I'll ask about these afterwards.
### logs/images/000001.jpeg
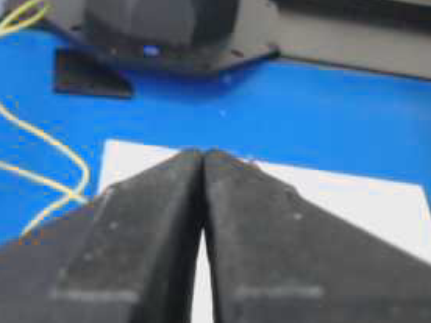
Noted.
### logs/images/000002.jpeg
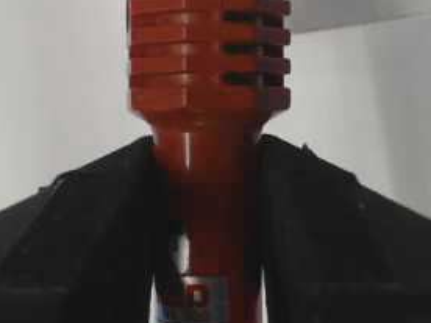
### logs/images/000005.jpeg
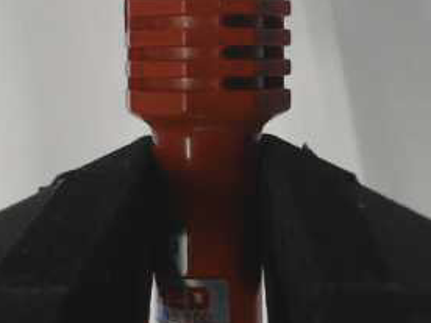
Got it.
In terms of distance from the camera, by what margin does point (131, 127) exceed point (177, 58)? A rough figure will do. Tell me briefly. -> Approximately 68 millimeters.
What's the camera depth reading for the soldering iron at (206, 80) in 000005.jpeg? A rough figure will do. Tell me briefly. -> I'd say 144 millimeters.
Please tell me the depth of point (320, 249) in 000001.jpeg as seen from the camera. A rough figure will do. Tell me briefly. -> 97 millimeters.
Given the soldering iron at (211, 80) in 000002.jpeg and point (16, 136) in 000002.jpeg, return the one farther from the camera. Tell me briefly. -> Point (16, 136) in 000002.jpeg lies farther out.
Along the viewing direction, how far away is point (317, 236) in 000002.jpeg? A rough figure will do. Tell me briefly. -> Roughly 103 millimeters.
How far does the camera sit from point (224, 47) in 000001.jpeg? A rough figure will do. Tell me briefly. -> 742 millimeters or so.
